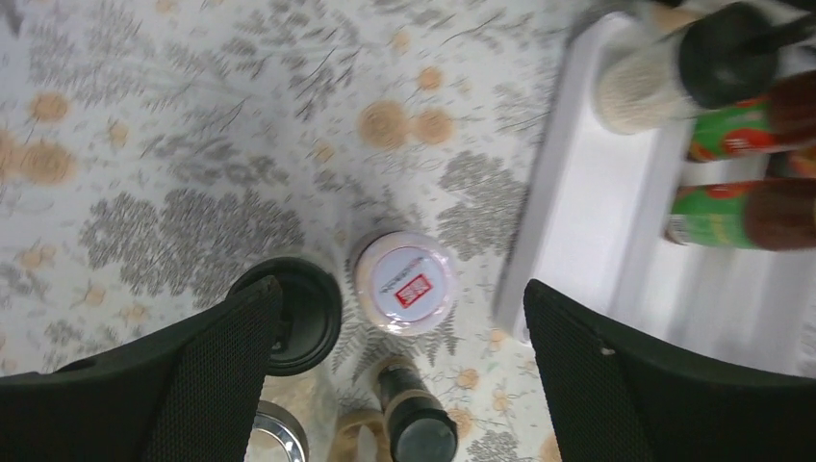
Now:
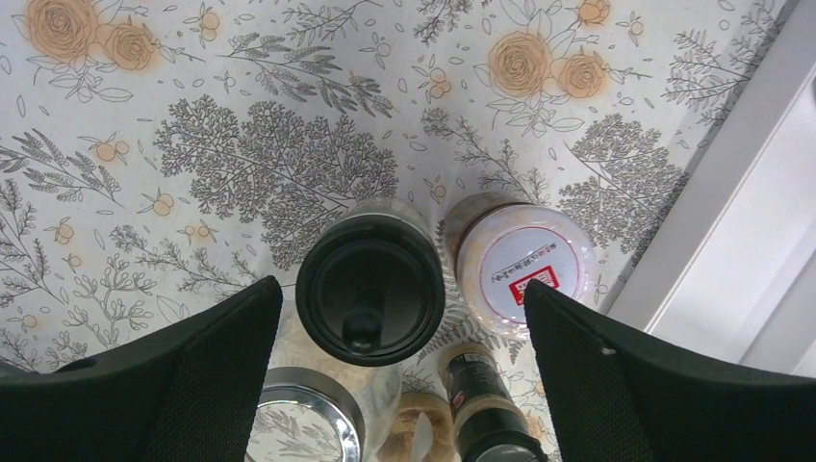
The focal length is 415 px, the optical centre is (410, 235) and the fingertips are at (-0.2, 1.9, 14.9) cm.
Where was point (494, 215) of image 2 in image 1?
[374, 243]
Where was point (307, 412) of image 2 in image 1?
[262, 434]
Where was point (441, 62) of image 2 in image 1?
[321, 134]
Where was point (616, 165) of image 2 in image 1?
[474, 189]
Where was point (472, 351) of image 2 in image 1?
[395, 363]
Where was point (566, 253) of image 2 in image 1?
[432, 262]
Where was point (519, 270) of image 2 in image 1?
[399, 282]
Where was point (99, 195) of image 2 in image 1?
[29, 299]
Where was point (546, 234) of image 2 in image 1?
[413, 250]
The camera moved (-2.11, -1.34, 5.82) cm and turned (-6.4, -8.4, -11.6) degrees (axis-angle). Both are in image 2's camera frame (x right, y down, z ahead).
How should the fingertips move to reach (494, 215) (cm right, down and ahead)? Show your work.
Same point in image 1: (374, 243)
Lens distortion: small
With the camera's turn undone = (374, 243) rotated by (6.4, 8.4, 11.6) degrees = (438, 196)
Disparity in x = 438 - 494 = -56 px
Pixels from centre = 438 - 410 = 28 px
Depth = (focal length * move right - pixels from centre * move ahead) / disparity = (415 * (-2.11) - 28 * 5.82) / (-56) = (-875.65 - 162.96) / (-56) = -1038.61 / (-56) = 18.5 cm
Right of the camera = (x - centre x) * depth / focal length = (494 - 410) * 18.5 / 415 = 3.7 cm
Down from the camera = (y - centre y) * depth / focal length = (215 - 235) * 18.5 / 415 = -0.9 cm
Offset = (right, down, depth) - fingertips = (3.7, -0.9, 18.5) - (-0.2, 1.9, 14.9) = (3.9, -2.8, 3.6) cm
Between the fingers? no
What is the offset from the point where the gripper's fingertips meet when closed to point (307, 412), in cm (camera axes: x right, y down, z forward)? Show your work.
Same point in image 1: (262, 434)
Lens distortion: small
With the camera's turn undone = (262, 434) rotated by (6.4, 8.4, 11.6) degrees = (303, 348)
Disparity in y = 348 - 412 = -64 px
Pixels from centre = 348 - 235 = 113 px
Depth = (focal length * move down - pixels from centre * move ahead) / disparity = (415 * (-1.34) - 113 * 5.82) / (-64) = (-556.1 - 657.66) / (-64) = -1213.76 / (-64) = 19.0 cm
Right of the camera = (x - centre x) * depth / focal length = (307 - 410) * 19.0 / 415 = -4.7 cm
Down from the camera = (y - centre y) * depth / focal length = (412 - 235) * 19.0 / 415 = 8.1 cm
Offset = (right, down, depth) - fingertips = (-4.7, 8.1, 19.0) - (-0.2, 1.9, 14.9) = (-4.5, 6.2, 4.1) cm
Between the fingers? no
